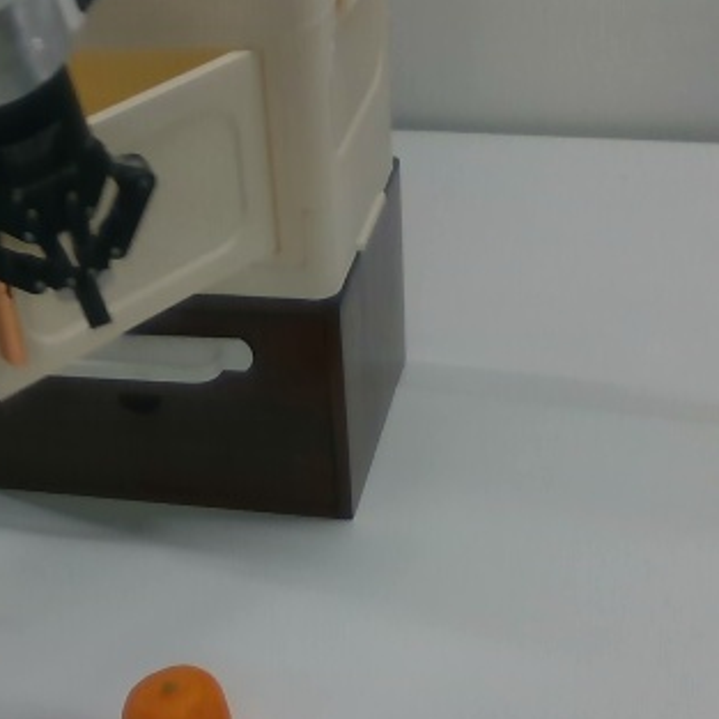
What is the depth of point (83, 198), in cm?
80.6
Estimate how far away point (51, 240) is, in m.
0.819
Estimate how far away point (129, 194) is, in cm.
82.2
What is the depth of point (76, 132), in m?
0.773
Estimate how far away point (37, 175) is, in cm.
76.8
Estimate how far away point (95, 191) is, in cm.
81.5
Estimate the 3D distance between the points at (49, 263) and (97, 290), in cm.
4.2
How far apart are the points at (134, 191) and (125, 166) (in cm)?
1.6
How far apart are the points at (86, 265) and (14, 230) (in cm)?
5.2
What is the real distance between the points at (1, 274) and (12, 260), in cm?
1.3
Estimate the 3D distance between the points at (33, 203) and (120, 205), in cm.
5.9
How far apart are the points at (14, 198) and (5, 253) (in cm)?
4.5
